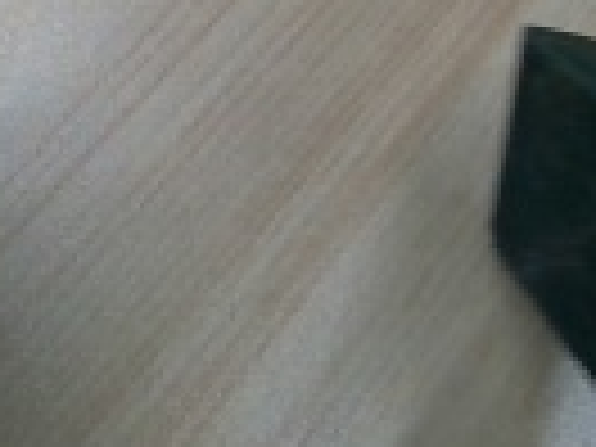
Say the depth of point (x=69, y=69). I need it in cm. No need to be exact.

11

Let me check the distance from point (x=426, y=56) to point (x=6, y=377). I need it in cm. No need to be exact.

6

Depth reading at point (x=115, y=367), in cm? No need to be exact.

10

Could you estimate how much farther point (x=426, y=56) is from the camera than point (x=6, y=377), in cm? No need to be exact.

2

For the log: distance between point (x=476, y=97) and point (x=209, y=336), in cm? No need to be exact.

4

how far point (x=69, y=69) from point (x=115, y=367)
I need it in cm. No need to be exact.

4

